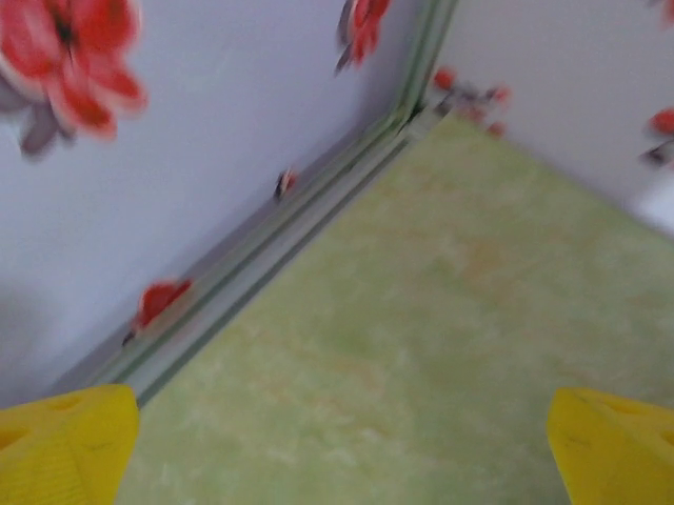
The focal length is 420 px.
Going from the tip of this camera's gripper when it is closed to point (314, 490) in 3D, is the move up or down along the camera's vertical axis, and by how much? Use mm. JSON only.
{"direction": "down", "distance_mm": 142}

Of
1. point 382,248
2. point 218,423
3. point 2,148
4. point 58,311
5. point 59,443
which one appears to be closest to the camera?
point 59,443

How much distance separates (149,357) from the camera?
1.129 feet

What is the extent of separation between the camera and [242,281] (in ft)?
1.254

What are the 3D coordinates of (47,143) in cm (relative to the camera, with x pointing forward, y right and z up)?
(20.6, -14.5, 5.5)

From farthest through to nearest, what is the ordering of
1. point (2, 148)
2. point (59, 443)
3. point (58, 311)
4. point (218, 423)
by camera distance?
point (218, 423), point (58, 311), point (2, 148), point (59, 443)

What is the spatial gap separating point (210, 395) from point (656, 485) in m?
0.305

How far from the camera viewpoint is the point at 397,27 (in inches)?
17.27

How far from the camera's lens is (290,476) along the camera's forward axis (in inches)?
11.74

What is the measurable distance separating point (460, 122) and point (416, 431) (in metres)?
0.377

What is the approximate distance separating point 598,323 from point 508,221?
0.435 ft

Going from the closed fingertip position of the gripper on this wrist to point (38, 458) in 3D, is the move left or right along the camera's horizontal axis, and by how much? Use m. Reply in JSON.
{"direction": "left", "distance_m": 0.049}

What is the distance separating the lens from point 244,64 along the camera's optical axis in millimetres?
287

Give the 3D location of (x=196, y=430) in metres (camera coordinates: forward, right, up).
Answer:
(0.306, -0.105, -0.133)

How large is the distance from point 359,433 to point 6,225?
26.6 centimetres

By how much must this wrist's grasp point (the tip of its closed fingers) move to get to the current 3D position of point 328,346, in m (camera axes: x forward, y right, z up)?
(0.256, -0.009, -0.050)

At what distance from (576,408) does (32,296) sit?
294mm

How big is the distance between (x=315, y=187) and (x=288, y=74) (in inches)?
5.67

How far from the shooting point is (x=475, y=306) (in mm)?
388

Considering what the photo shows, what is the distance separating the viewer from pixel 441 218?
437 millimetres

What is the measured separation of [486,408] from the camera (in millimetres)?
340

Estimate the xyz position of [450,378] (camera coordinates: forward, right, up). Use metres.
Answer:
(0.349, 0.096, -0.107)

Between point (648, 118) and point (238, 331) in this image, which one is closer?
point (238, 331)

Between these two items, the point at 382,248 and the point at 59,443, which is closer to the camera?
the point at 59,443

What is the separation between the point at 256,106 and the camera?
326 mm

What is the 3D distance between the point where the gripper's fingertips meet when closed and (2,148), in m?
0.199

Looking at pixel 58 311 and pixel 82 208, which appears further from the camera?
pixel 58 311
